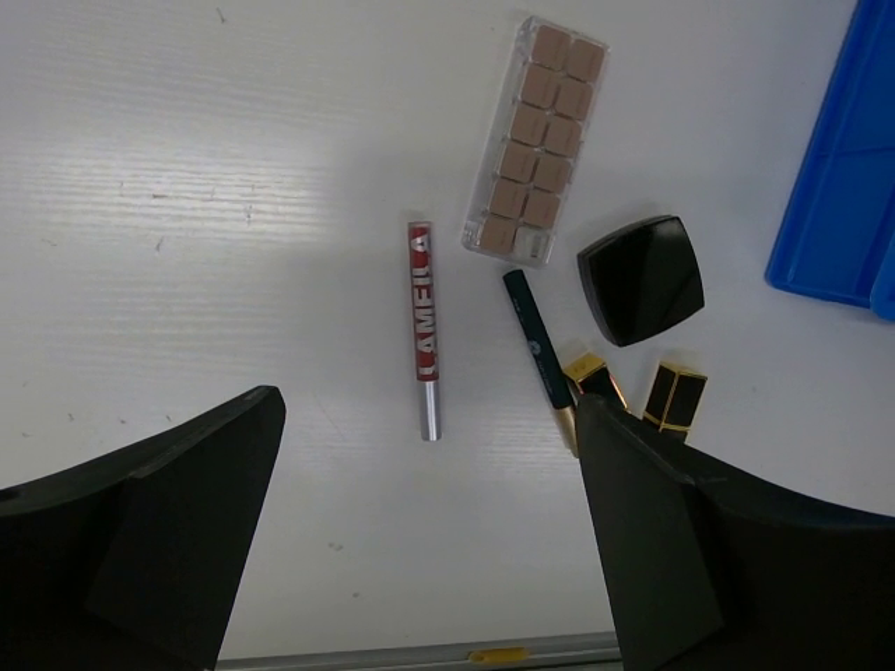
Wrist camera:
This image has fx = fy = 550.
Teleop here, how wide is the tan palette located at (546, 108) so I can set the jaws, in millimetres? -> around 50 mm
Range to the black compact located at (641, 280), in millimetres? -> around 329 mm
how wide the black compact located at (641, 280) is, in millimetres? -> around 70 mm
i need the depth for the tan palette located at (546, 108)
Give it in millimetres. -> around 303 mm
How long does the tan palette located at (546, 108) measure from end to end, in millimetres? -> around 127 mm
